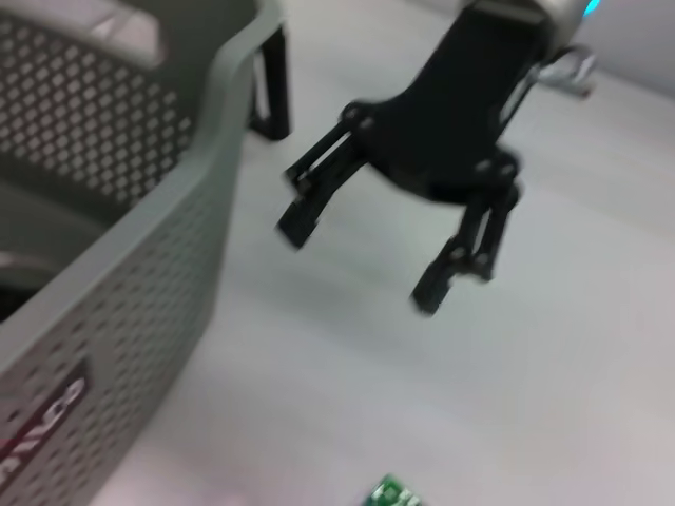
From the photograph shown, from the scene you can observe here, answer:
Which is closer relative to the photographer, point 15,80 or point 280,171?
point 15,80

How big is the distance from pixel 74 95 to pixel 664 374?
15.97 inches

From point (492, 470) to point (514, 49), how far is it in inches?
8.68

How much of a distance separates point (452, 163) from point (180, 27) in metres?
0.142

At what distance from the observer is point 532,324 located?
0.438 metres

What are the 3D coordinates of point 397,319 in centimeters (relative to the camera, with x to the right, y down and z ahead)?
(4.3, 4.1, 41.3)

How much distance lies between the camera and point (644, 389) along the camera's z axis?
0.416 meters

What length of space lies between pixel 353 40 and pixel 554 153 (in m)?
0.244

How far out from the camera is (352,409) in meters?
0.357

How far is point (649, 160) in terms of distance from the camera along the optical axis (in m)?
0.642

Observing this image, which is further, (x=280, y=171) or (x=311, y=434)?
(x=280, y=171)

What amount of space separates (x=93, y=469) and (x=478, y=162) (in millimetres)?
207

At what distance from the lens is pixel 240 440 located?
1.079 ft

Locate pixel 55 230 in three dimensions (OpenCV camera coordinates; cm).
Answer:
(-17.0, -1.7, 40.0)

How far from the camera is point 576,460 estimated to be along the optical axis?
36.6cm

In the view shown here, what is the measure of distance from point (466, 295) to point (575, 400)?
0.095 m

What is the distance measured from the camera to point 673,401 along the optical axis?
0.414 meters

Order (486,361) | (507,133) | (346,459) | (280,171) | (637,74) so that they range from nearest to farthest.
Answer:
1. (346,459)
2. (486,361)
3. (280,171)
4. (507,133)
5. (637,74)

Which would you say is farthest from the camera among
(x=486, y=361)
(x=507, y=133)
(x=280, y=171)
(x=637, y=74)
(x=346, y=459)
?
(x=637, y=74)

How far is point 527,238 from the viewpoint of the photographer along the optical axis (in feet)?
1.665

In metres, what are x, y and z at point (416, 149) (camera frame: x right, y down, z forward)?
(0.039, -0.049, 0.292)

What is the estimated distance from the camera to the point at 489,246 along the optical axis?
0.926 ft

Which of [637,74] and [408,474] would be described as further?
[637,74]
